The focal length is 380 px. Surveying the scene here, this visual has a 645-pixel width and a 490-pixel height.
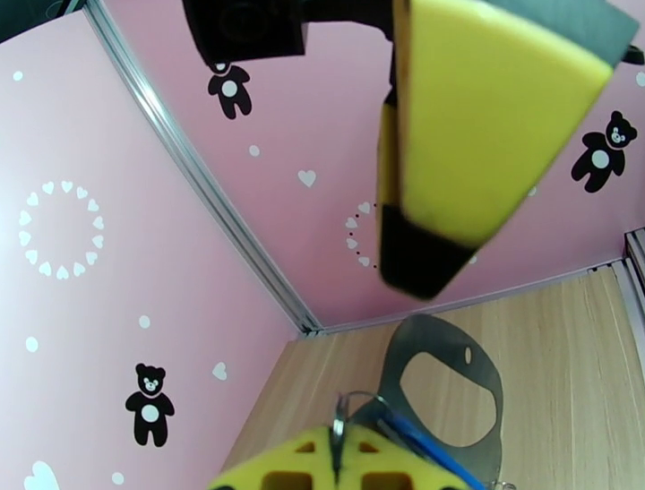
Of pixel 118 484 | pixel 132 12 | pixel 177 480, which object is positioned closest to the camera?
pixel 118 484

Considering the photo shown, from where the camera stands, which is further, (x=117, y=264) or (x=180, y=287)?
(x=180, y=287)

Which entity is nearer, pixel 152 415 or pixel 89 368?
pixel 89 368

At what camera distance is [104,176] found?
0.607 m

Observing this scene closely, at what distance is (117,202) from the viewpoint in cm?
62.1

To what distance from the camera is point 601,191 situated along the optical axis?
47.8 cm

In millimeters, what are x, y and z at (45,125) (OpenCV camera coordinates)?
(-519, -225, 514)

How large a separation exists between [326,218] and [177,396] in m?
0.437

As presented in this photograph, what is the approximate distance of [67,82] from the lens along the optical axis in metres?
0.564

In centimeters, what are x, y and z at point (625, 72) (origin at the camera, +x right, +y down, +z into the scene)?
(44.7, -26.4, 35.8)

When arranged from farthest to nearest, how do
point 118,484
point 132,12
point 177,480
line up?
point 132,12
point 177,480
point 118,484

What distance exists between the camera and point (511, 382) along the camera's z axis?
43.2 cm

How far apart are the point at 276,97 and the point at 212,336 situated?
46.3 cm

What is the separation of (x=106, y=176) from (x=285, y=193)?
0.358 meters

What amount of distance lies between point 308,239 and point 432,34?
28.38 inches

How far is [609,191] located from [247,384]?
0.774 metres

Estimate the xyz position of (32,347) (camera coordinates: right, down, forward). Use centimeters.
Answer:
(-44.9, 15.1, 41.8)

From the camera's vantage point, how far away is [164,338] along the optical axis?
61.8cm

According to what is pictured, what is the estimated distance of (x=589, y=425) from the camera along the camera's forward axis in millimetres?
306

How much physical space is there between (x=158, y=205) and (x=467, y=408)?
0.650m

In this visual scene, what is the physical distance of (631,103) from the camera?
380 millimetres

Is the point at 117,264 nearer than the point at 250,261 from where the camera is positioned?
Yes

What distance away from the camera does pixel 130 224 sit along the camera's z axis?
2.066ft
